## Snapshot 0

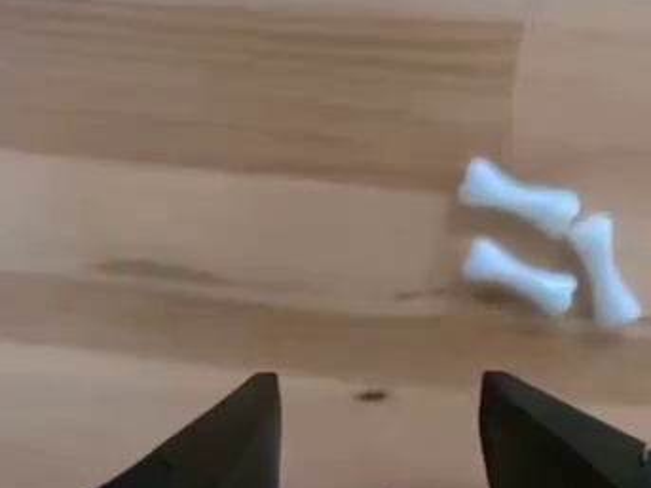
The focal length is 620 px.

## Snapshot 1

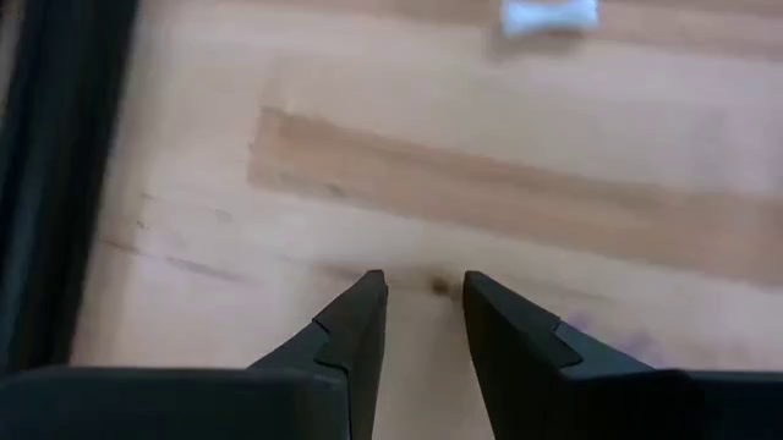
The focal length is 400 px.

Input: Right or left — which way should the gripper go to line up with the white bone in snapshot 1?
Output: Right.
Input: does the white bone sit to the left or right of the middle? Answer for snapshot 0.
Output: Right.
